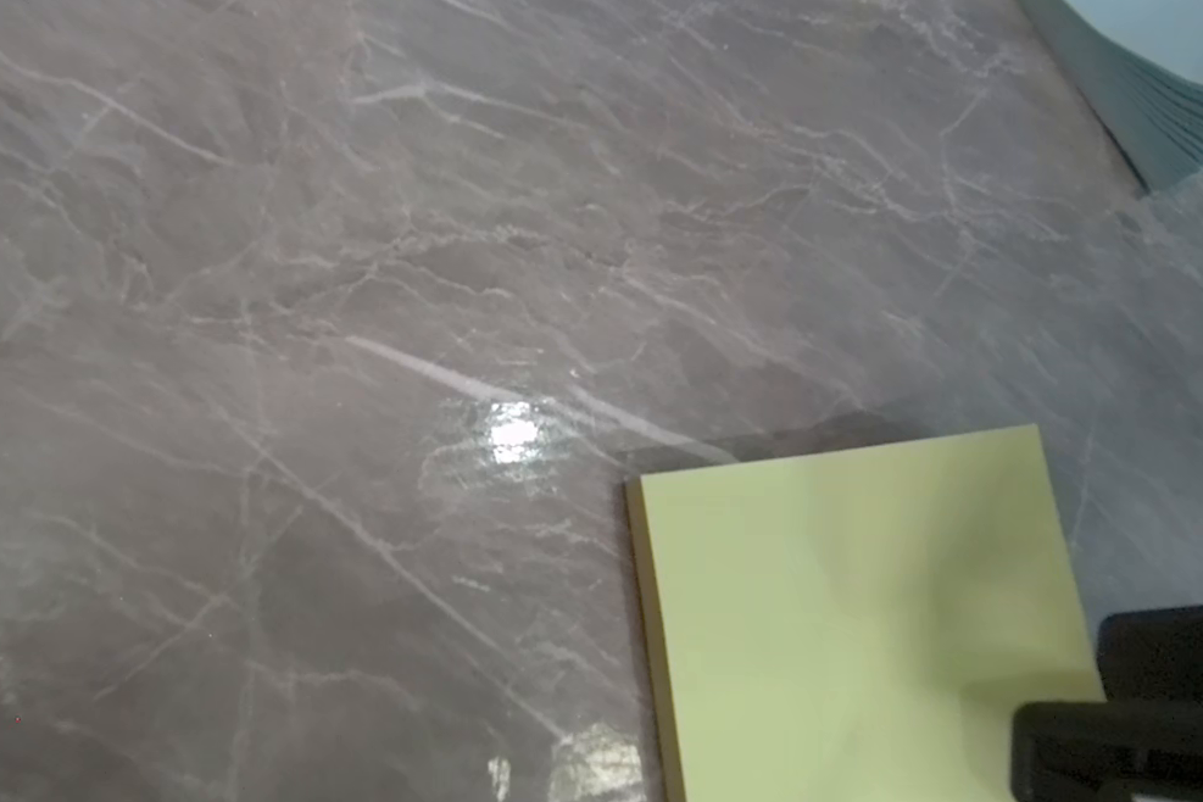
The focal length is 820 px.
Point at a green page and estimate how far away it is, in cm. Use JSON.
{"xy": [855, 586], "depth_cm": 14.7}
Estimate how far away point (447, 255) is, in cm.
14.8
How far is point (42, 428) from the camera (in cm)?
12.7
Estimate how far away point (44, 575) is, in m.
0.124
